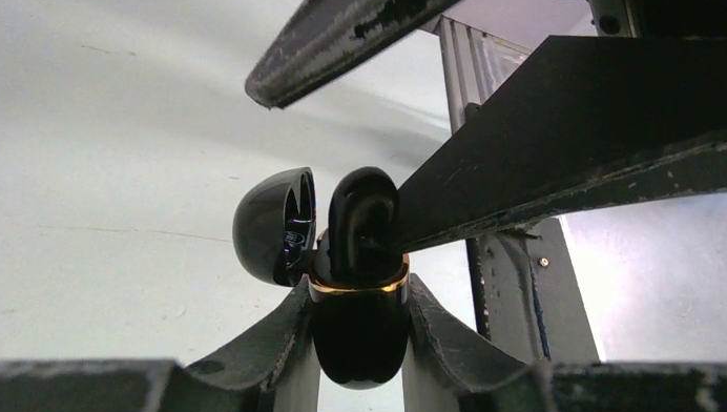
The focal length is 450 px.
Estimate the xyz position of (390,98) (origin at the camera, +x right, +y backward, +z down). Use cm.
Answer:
(3.3, -55.8, -13.1)

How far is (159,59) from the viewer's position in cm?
46.4

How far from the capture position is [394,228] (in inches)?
4.13

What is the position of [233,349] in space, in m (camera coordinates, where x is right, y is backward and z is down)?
(-0.024, -0.084, 0.027)

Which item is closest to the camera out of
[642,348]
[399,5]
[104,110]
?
[399,5]

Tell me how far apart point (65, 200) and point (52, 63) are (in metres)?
0.15

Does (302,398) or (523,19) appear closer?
(302,398)

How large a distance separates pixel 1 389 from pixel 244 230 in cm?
6.2

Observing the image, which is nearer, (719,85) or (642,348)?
(719,85)

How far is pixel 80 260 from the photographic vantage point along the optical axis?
320mm

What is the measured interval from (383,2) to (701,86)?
64 millimetres

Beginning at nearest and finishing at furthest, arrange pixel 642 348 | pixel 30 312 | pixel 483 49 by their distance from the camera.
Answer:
1. pixel 30 312
2. pixel 642 348
3. pixel 483 49

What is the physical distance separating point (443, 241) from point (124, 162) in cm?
35.5

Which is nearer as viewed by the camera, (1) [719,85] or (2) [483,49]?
(1) [719,85]

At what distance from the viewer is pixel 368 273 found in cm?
9.7

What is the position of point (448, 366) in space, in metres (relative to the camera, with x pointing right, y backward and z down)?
(0.014, -0.074, 0.027)

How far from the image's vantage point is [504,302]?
422 millimetres

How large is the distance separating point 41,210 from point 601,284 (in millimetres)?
524

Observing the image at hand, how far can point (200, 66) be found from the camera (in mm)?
479

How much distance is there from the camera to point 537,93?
0.366ft

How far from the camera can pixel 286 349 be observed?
3.29 inches

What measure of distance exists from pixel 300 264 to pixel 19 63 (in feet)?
1.46

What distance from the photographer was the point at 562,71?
112mm
